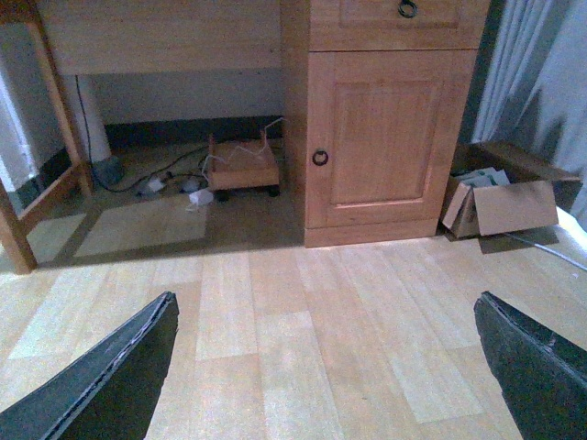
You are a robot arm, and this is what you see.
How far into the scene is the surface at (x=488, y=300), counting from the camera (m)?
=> 0.096 meters
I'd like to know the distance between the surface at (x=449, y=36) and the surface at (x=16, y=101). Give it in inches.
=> 49.9 inches
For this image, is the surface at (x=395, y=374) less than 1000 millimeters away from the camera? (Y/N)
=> Y
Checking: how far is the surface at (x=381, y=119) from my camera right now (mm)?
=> 916 millimeters
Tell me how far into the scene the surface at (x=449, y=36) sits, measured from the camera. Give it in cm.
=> 84.3 centimeters
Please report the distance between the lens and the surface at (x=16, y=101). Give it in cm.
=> 113.2 centimeters
